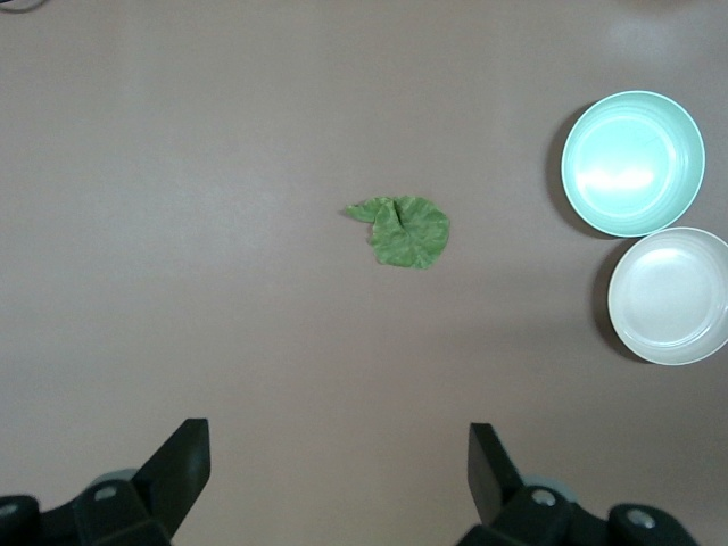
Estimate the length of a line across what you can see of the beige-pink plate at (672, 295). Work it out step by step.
Real size ~ 19.6 cm
Edge pixels: (667, 229), (667, 365)
Size in pixels = 365 - 229 = 136 px
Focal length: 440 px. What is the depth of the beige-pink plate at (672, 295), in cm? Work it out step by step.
Distance = focal length * real size / size in pixels = 440 * 19.6 / 136 = 63.4 cm
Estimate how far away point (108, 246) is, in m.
0.64
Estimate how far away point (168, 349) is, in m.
0.65
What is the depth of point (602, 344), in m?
0.65
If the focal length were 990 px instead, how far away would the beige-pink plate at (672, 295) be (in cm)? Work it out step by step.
Distance = focal length * real size / size in pixels = 990 * 19.6 / 136 = 142.7 cm
